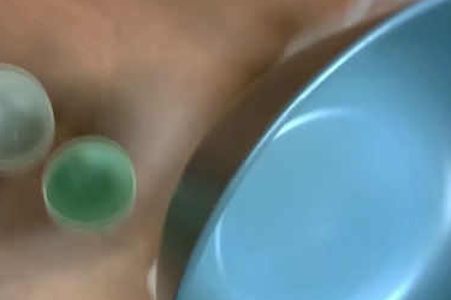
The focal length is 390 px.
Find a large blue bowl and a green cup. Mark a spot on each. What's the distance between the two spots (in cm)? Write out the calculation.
Large blue bowl: at (367, 286), depth ≈ 17.2 cm
Green cup: at (89, 175), depth ≈ 37.4 cm
Gap in the image plane ≈ 17.3 cm
Depth gap = 37.4 - 17.2 = 20.2 cm
Distance = √(gap in the image plane² + depth gap²) = √(17.3² + 20.2²) = 26.6 cm
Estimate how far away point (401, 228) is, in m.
0.165
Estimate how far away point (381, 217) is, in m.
0.162
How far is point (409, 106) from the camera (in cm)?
13.4
